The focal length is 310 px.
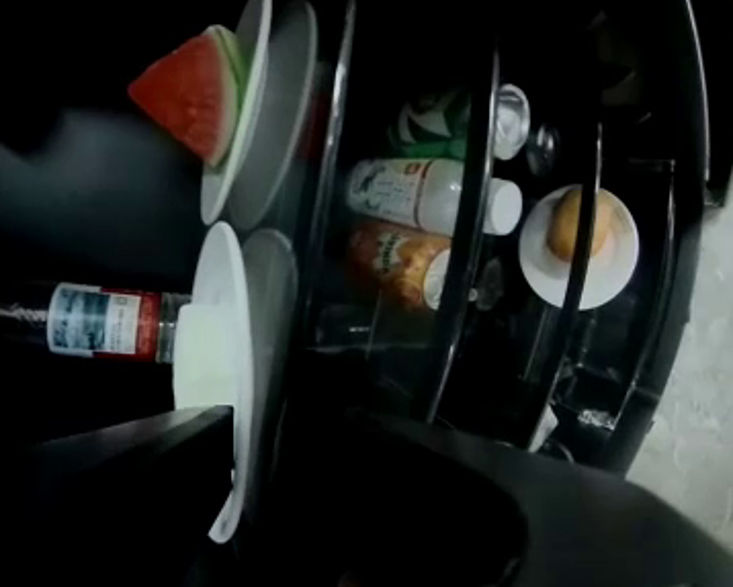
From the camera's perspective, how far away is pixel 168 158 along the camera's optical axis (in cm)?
22.1

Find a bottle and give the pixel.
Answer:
(89, 324)

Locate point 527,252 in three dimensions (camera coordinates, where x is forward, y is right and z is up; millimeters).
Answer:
(412, 217, 50)

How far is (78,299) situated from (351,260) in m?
0.247

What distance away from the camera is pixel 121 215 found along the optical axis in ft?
0.688

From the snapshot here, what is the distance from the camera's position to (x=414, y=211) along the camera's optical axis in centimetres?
26.2

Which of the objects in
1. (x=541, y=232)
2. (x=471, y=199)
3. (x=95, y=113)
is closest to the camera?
(x=471, y=199)

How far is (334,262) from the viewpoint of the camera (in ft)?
1.060

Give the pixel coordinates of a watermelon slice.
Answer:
(185,91)

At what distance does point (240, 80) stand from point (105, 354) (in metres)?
0.216

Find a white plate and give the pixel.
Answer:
[224, 271]

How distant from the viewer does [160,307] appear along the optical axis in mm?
208

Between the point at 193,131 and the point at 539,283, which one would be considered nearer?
the point at 193,131

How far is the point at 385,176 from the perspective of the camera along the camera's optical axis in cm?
28.2

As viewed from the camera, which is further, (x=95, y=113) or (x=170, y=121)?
(x=95, y=113)

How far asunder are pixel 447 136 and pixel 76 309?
31.8 centimetres

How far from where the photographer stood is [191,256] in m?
0.252

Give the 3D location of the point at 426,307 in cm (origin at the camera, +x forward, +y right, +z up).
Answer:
(24.9, 4.7, -1.1)

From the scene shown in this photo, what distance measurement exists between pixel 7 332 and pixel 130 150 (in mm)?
188

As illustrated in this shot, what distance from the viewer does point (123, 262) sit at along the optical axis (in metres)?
0.220
